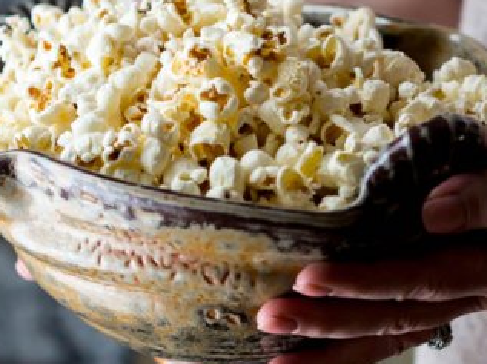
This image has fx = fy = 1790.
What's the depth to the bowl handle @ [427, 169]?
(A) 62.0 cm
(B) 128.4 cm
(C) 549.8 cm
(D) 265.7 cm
A
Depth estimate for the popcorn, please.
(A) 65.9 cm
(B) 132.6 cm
A
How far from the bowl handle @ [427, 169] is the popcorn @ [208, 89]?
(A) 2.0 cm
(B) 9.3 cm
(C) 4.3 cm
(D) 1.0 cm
B
